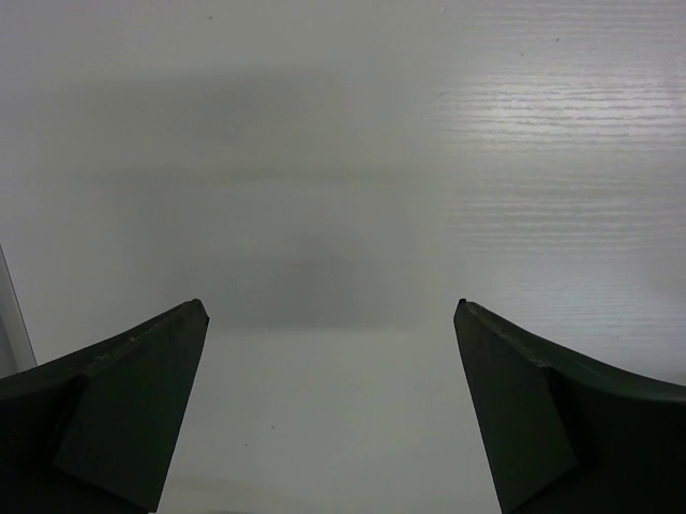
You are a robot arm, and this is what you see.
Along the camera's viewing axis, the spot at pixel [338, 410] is 28.3 centimetres out.
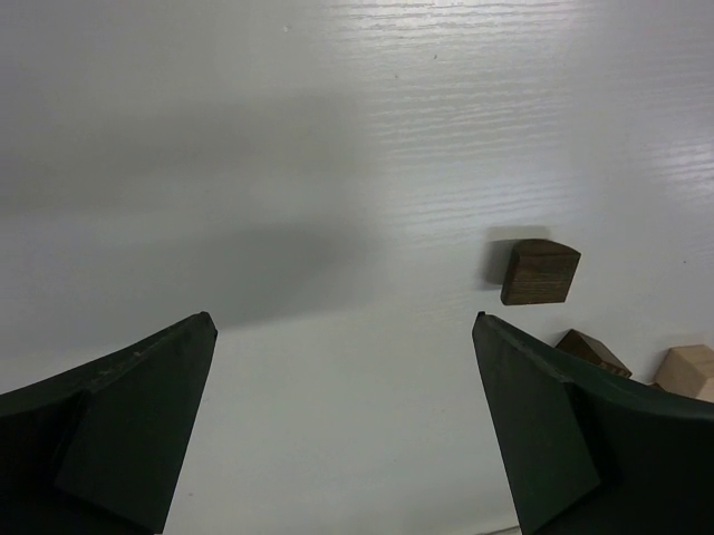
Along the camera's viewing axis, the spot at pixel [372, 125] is 17.9 centimetres out.
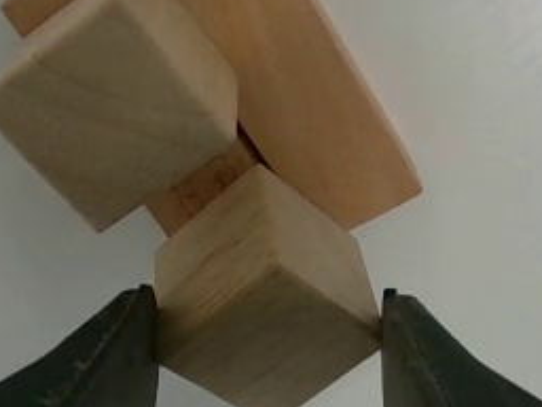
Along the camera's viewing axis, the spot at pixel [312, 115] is 16.3 centimetres out.
